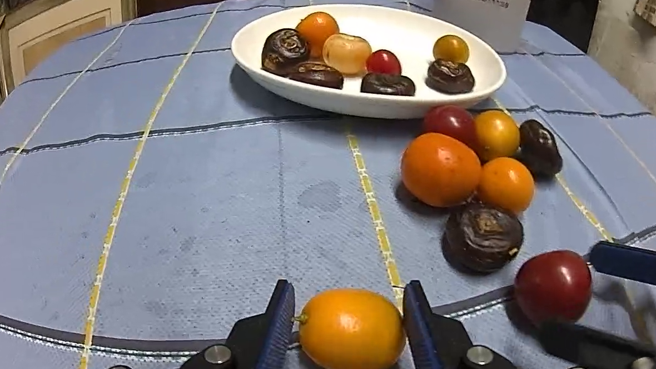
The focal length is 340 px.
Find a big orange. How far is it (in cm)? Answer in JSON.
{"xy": [440, 170], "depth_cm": 16.9}
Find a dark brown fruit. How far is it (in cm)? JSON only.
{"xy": [483, 238], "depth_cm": 16.0}
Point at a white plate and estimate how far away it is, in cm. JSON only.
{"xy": [409, 35], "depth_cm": 36.9}
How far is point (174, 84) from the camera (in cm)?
28.6
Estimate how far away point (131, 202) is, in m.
0.185
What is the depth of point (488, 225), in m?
0.166
